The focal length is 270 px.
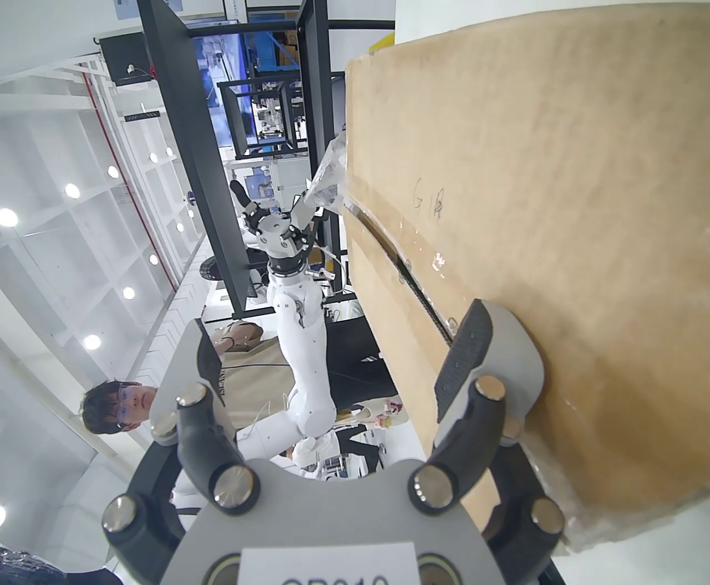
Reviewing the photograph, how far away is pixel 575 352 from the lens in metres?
0.069

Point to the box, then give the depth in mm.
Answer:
(526, 222), 80 mm

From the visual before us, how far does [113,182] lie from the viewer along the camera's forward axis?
14.024 ft

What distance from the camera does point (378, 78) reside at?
0.164 m

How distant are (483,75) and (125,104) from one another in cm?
576.3

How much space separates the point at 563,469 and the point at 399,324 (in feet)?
0.443

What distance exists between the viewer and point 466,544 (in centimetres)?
4.6

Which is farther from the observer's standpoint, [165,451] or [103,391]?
[103,391]

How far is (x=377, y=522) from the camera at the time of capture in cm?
4.9

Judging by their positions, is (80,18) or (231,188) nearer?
(231,188)

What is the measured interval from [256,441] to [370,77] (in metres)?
0.680

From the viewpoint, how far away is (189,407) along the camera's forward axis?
72 mm

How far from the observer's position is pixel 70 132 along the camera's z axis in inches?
142.69

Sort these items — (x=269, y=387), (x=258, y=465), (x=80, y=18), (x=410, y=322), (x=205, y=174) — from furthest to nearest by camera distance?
(x=80, y=18) → (x=269, y=387) → (x=205, y=174) → (x=410, y=322) → (x=258, y=465)

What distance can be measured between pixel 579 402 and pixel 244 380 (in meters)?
1.027

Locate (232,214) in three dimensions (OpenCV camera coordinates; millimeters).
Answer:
(-380, -227, 885)

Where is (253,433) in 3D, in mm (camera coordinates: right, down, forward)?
(-211, 342, 601)

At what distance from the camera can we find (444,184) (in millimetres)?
119
